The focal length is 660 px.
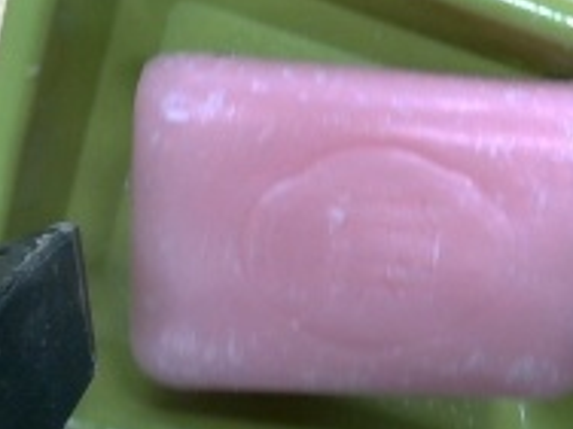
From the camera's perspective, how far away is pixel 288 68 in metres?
0.088

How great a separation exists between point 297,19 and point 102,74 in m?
0.036

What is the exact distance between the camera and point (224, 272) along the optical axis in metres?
0.090

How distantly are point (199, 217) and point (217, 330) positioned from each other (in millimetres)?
16

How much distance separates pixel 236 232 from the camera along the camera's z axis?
0.088 meters

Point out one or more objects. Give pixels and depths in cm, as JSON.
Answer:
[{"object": "green soap dish", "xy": [28, 53], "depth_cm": 9.7}]

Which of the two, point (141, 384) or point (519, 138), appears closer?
point (519, 138)

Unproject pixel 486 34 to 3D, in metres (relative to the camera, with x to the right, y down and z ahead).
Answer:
(0.033, -0.029, 0.106)

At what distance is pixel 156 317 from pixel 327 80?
0.128 ft

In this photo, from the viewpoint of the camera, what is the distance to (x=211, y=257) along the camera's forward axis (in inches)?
3.52

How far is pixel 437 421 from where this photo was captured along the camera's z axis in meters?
0.130

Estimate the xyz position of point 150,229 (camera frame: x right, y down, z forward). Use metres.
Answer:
(-0.018, 0.002, 0.089)

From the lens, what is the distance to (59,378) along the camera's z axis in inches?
3.17

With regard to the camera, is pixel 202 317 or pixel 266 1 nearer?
pixel 202 317

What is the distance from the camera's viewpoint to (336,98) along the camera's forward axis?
8.5cm

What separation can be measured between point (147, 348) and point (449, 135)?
4.9 centimetres

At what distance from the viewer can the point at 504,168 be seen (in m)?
0.080
